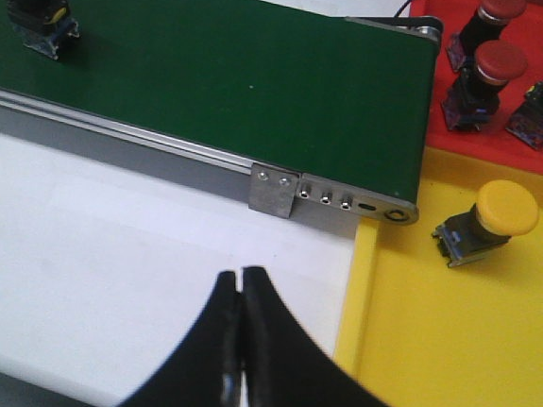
<question>Which is nearer to the fingertips of the gripper, the red button at (x=501, y=1) or the yellow button at (x=508, y=209)?
a) the yellow button
b) the red button</question>
<answer>a</answer>
<question>What movement along the gripper's own three axes takes its tips to the yellow tray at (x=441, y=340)?
a) left by 14 centimetres, then up by 15 centimetres, then forward by 17 centimetres
b) right by 14 centimetres, then up by 15 centimetres, then forward by 17 centimetres
c) right by 14 centimetres, then down by 15 centimetres, then forward by 17 centimetres
d) left by 14 centimetres, then down by 15 centimetres, then forward by 17 centimetres</question>
<answer>c</answer>
